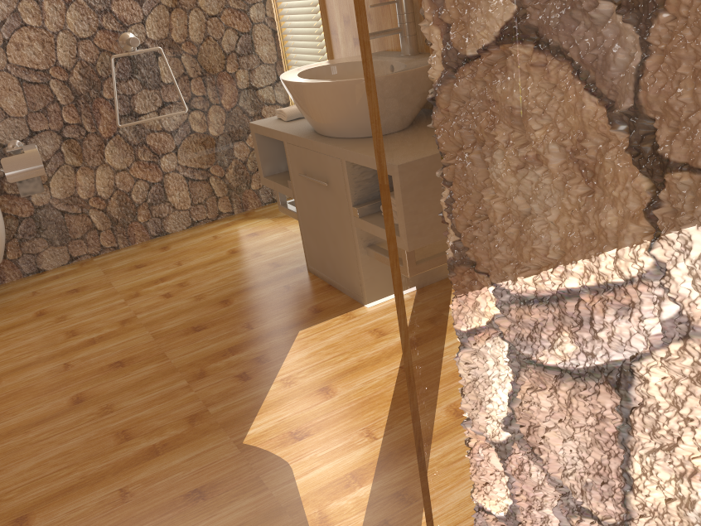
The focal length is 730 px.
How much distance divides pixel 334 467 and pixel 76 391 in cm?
100

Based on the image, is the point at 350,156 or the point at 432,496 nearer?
the point at 432,496

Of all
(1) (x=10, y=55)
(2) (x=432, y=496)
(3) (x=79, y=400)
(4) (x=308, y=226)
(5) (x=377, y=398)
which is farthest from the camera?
(1) (x=10, y=55)

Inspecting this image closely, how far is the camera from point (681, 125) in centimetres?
34

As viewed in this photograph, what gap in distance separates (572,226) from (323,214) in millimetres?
2239

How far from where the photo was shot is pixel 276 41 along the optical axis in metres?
3.66

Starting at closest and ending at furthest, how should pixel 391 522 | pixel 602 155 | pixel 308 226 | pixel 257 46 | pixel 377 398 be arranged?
pixel 602 155 → pixel 391 522 → pixel 377 398 → pixel 308 226 → pixel 257 46

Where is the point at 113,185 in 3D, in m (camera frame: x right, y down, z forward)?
(-1.11, -0.36, 3.46)

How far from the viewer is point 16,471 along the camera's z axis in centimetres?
197

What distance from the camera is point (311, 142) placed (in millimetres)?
2545

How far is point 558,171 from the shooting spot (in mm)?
424

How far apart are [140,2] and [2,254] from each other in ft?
4.14

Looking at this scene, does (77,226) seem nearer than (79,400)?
No

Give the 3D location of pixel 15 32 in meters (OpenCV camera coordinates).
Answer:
(-1.40, -0.96, 3.10)

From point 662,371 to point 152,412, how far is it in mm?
1932

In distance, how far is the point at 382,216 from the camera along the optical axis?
239 centimetres

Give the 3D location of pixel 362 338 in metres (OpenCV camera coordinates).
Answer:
(0.04, 0.24, 2.36)

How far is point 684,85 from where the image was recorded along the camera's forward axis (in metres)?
0.33

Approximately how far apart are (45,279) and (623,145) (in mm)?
3330

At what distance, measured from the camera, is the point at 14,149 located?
315 cm

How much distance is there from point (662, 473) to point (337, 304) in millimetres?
2217

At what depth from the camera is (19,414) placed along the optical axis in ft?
7.36

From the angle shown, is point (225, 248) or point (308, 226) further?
point (225, 248)
